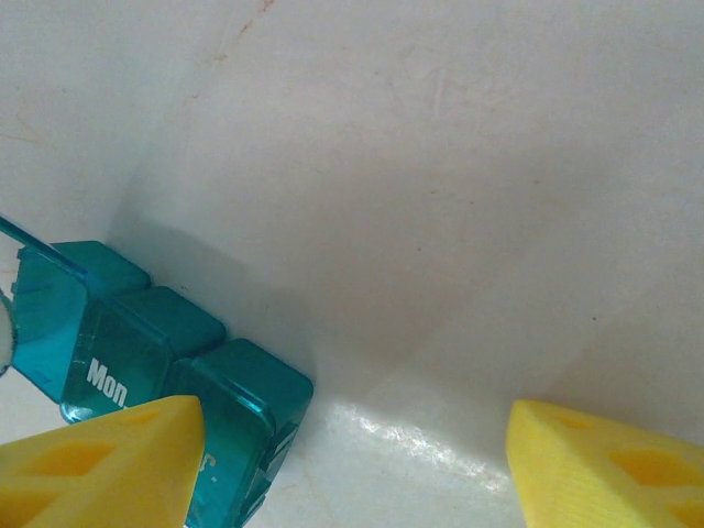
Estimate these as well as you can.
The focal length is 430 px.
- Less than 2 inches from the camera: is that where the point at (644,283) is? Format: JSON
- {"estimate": false}
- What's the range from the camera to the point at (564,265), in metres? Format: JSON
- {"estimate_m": 0.084}
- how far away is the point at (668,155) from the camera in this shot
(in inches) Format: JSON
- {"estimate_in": 3.0}
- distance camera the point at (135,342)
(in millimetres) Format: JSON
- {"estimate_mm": 99}
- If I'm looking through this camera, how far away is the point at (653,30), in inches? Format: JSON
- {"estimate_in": 2.9}
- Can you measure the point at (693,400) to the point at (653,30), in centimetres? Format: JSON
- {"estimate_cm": 6.7}
